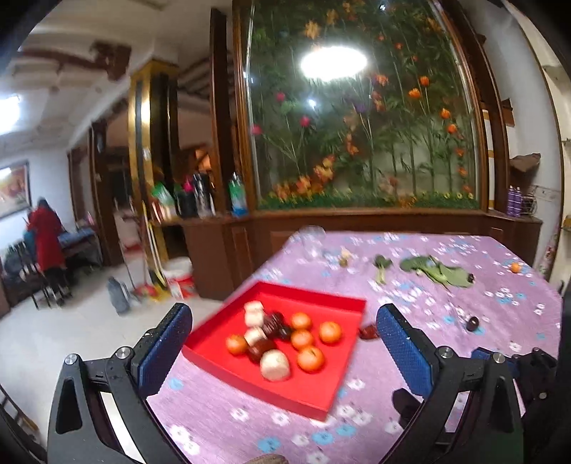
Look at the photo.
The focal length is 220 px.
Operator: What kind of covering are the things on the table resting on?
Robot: A floral-patterned tablecloth
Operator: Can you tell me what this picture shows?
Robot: A robot gripper reaches over a table with a red tray of round, fruit-like items, in a room with a large mirror or glass panel showing plants and flowers.
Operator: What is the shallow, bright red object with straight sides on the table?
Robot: It is an open red tray or box holding round, fruit-like items.
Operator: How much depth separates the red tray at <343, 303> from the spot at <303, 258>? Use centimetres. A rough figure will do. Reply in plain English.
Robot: The additional distance from the camera to the spot at <303, 258>, beyond the red tray at <343, 303>, is 28 centimeters.
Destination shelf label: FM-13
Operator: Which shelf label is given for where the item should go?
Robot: FM-13
